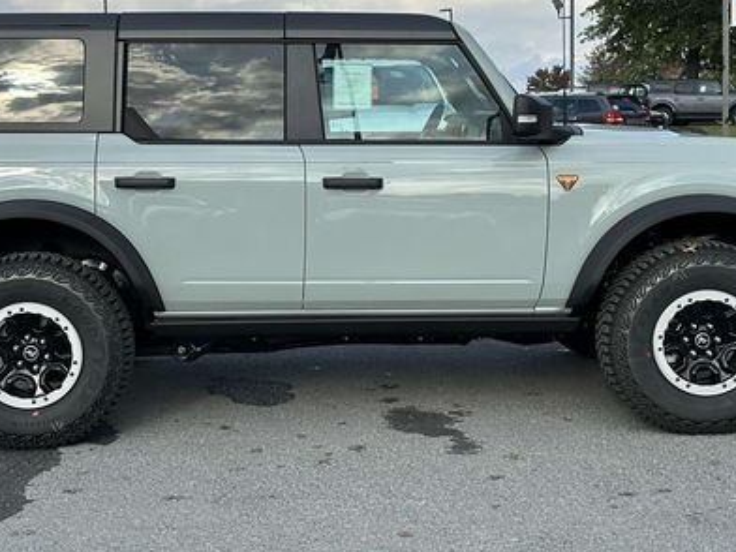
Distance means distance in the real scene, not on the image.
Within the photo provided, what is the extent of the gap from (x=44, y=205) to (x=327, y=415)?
165cm

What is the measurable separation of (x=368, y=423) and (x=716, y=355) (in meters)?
1.57

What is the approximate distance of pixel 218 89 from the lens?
4822 millimetres

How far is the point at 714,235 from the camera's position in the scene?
17.1 ft

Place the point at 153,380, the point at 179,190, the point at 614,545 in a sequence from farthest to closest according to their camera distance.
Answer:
the point at 153,380, the point at 179,190, the point at 614,545

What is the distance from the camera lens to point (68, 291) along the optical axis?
4669 millimetres

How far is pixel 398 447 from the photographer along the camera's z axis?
4.82 metres

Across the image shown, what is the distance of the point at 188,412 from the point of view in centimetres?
539

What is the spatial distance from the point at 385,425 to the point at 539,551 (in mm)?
1524

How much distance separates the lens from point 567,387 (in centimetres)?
581

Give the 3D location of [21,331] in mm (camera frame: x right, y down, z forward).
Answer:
(-1483, 237, 4757)

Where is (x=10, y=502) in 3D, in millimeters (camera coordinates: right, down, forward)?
(-1341, 848, 4189)

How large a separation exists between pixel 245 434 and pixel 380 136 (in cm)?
146

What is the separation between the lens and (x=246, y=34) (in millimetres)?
4822

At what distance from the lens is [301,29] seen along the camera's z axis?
15.9 ft

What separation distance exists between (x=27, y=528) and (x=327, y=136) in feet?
6.61

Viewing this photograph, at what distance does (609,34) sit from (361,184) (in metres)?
44.9

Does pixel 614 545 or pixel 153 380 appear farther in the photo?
pixel 153 380

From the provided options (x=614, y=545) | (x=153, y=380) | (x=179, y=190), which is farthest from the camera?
(x=153, y=380)

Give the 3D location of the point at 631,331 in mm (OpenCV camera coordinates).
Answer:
(1135, 237, 4877)

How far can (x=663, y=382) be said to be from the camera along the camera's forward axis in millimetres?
4901

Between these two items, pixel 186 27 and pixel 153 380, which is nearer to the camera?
pixel 186 27
